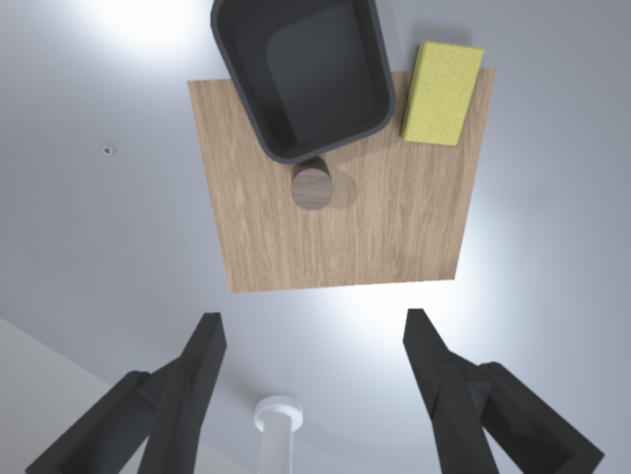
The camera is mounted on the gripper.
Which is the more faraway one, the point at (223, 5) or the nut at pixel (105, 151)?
The nut at pixel (105, 151) is further.
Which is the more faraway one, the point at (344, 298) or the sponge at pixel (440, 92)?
The point at (344, 298) is further.
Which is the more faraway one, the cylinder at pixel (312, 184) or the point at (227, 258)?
The point at (227, 258) is further.
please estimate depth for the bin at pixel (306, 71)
333 mm, roughly.
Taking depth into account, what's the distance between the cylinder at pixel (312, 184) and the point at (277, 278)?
approx 185 mm
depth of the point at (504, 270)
I'd estimate 464 mm.
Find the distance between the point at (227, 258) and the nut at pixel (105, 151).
I get 192 mm.
